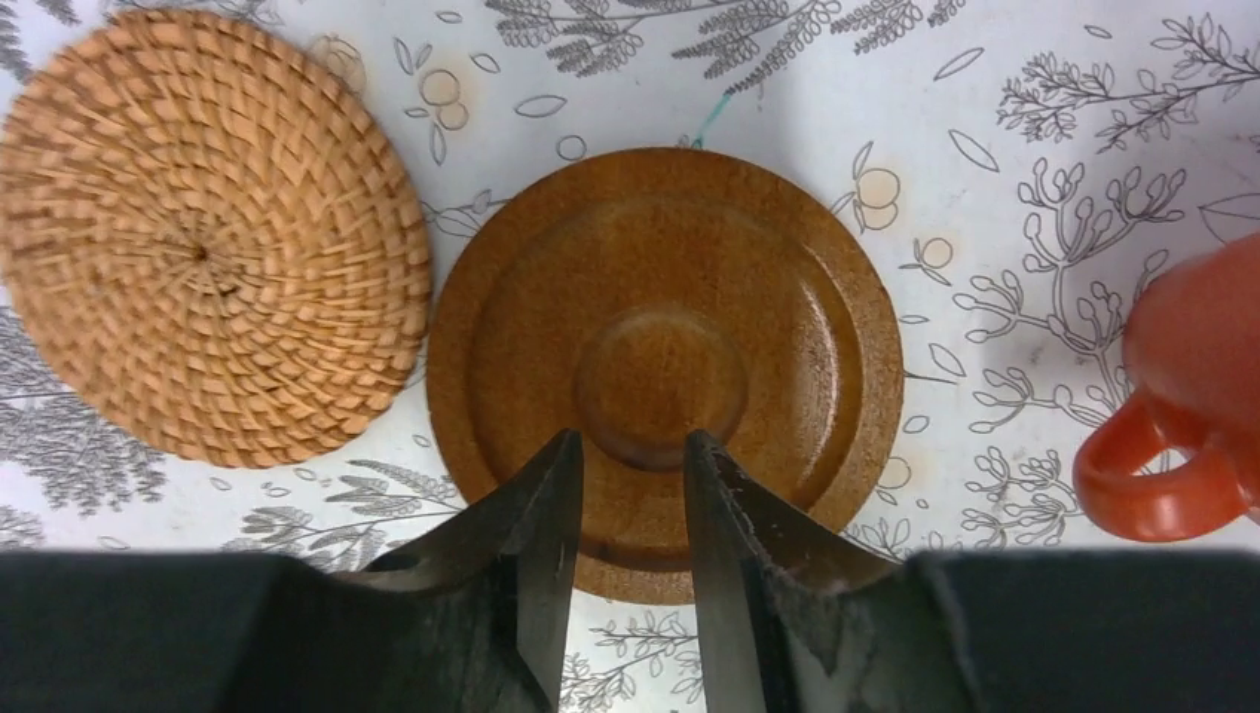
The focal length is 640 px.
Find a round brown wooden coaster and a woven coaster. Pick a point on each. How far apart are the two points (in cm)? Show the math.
Round brown wooden coaster: at (663, 305), depth ≈ 14.6 cm
Woven coaster: at (216, 245), depth ≈ 15.3 cm
Offset across the image ≈ 10.8 cm
Depth offset = 15.3 − 14.6 = 0.7 cm
Distance = √(offset across the image² + depth offset²) = √(10.8² + 0.7²) = 10.8 cm
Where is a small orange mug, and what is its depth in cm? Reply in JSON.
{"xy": [1187, 412], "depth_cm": 11.0}
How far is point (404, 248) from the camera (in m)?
0.148
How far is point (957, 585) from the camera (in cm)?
3.3
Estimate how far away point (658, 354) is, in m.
0.149
